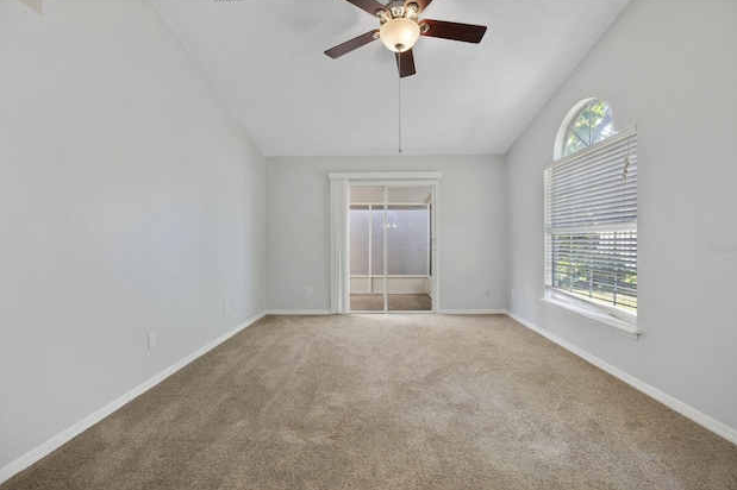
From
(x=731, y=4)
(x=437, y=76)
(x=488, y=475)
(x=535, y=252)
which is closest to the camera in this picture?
(x=488, y=475)

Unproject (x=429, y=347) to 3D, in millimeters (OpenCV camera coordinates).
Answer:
(632, 1069, 3146)

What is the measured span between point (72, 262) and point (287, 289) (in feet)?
10.0

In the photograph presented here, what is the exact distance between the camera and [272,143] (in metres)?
4.37

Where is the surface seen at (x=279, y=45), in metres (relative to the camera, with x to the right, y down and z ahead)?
(-0.81, -1.80, 2.77)

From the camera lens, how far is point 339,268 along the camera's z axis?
15.1 ft

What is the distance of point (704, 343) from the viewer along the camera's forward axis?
5.88 ft

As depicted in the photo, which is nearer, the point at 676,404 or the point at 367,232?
the point at 676,404

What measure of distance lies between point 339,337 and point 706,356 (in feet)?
9.65

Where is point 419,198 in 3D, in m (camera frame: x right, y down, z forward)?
(0.83, -0.76, 4.90)

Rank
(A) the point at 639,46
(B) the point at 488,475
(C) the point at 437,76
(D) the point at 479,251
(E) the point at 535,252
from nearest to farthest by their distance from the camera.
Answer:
(B) the point at 488,475, (A) the point at 639,46, (C) the point at 437,76, (E) the point at 535,252, (D) the point at 479,251

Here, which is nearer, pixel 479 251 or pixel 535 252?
pixel 535 252

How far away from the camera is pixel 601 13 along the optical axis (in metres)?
2.39

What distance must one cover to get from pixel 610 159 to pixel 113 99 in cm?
380

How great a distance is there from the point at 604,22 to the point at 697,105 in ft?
3.71

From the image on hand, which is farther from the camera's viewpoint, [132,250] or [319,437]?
[132,250]

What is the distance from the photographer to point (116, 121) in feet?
6.72

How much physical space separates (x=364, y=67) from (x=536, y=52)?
1.59 m

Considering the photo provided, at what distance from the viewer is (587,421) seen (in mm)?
1804

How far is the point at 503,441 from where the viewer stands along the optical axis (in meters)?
1.62

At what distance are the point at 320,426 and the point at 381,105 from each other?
3284mm

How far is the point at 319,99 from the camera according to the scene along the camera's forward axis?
3.48 m

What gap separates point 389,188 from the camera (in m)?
4.79
